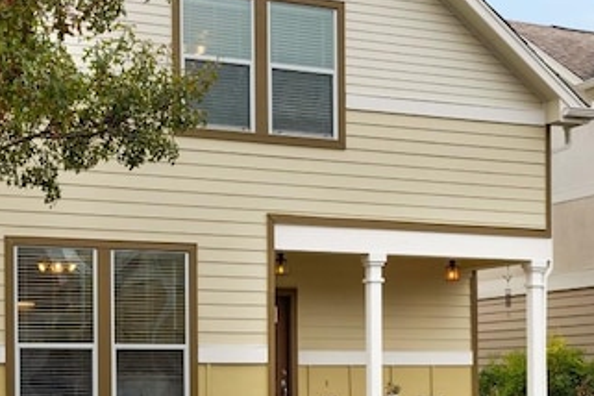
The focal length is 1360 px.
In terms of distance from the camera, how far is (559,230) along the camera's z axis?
21522mm

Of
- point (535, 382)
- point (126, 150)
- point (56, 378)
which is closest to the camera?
point (126, 150)

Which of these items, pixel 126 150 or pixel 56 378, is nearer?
pixel 126 150

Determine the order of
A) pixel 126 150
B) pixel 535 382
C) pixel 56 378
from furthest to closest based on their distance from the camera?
pixel 535 382 > pixel 56 378 > pixel 126 150

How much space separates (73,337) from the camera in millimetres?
14135

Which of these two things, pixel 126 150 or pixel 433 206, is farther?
pixel 433 206

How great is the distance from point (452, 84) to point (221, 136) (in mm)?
3203

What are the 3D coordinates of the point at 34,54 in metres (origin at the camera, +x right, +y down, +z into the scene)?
(-1.78, -0.97, 9.07)

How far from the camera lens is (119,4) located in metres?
9.92

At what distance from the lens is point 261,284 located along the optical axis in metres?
15.2

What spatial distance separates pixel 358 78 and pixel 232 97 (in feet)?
5.43

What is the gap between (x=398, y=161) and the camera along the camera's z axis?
16140mm

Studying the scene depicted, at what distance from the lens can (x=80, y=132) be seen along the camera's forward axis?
414 inches

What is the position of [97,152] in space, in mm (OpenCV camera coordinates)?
(-1588, -359, 10716)

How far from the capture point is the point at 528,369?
16660mm

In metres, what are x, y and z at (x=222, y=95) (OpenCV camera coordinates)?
(-0.83, -1.15, 15.20)

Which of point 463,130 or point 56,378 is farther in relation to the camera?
point 463,130

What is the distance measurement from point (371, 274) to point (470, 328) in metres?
2.81

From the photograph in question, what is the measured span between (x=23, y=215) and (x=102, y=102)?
375cm

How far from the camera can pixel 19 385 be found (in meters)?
13.8

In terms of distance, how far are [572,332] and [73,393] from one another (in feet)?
32.1

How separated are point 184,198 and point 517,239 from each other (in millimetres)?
4375

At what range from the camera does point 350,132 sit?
52.1 feet
